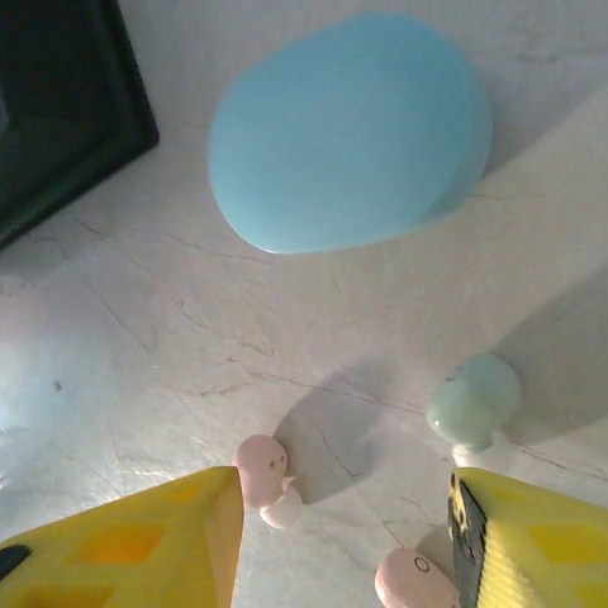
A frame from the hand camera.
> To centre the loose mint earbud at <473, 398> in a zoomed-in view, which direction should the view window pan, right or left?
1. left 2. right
2
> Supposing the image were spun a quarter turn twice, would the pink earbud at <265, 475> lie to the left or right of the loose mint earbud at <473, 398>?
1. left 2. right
2
